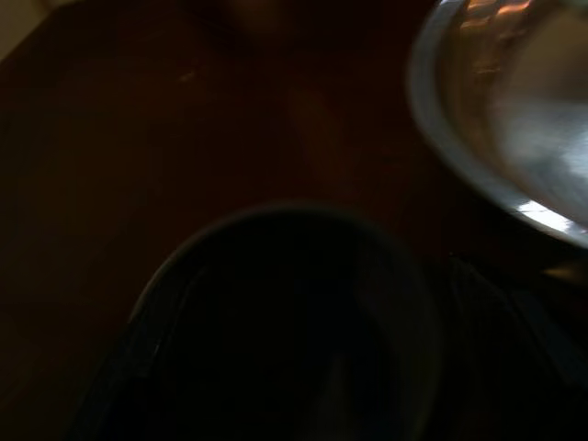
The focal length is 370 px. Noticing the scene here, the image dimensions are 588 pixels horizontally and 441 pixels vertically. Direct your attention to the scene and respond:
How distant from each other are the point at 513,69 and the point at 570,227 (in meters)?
0.083

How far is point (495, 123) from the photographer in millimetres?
144

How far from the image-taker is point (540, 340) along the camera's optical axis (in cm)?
6.9

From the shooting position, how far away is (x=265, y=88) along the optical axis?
236 mm

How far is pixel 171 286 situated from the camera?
3.31 inches

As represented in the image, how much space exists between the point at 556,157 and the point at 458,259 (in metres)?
0.067

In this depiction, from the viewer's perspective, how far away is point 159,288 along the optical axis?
0.084 meters

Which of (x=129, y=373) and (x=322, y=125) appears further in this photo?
(x=322, y=125)

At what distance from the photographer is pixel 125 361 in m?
0.068

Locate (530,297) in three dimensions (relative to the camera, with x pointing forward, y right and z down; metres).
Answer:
(0.077, 0.049, 0.017)

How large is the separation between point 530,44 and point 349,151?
86 mm

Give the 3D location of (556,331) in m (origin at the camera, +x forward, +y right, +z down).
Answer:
(0.069, 0.049, 0.021)

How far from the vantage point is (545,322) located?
7.1 cm

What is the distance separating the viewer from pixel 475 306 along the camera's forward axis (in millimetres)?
89

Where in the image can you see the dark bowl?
(276,331)

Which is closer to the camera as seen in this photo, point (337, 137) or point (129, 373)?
point (129, 373)

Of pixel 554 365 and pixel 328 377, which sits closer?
pixel 554 365

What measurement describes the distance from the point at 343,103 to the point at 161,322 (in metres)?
0.165
